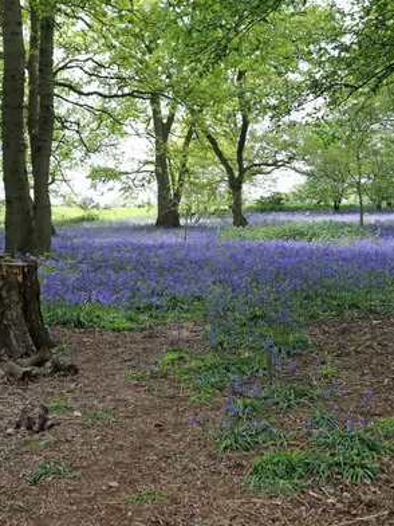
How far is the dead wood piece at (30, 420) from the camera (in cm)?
428.3
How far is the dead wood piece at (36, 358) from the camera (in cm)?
577.9
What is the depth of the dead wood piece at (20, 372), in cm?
542.6
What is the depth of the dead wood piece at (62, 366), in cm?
564.8
